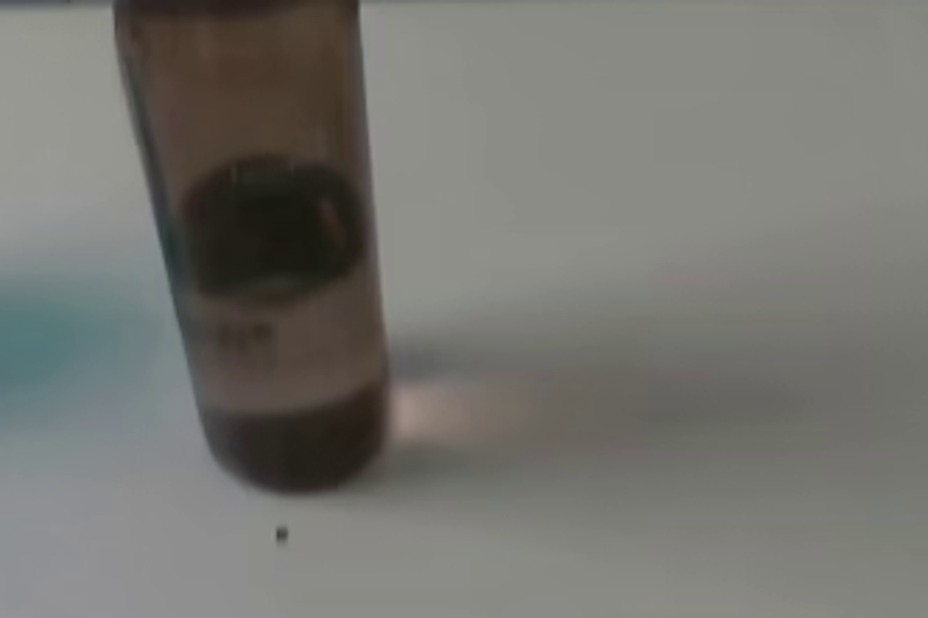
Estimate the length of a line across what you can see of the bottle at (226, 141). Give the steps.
Physical size ≈ 6.1 cm
Edge pixels: (141, 149), (367, 130)
Apparent size = √((367 - 141)² + (149 - 130)²) = 227 px
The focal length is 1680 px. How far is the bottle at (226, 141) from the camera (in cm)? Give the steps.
Distance from the camera = focal length · physical size / apparent size = 1680 · 6.1 / 227 = 45.1 cm
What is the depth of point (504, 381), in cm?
55.7
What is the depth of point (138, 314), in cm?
60.3
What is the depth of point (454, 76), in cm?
68.2
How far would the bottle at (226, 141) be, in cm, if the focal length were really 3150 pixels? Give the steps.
Distance from the camera = focal length · physical size / apparent size = 3150 · 6.1 / 227 = 84.6 cm
